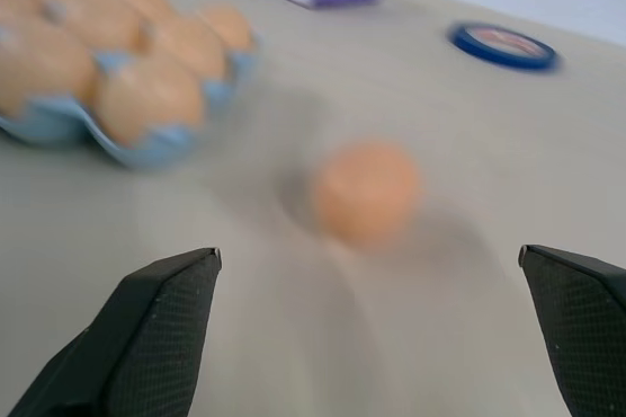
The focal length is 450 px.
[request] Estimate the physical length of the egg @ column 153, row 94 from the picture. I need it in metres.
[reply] About 0.044 m.
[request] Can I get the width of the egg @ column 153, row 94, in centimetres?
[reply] Close to 2.9 cm.
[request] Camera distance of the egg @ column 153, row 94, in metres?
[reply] Approximately 0.178 m.
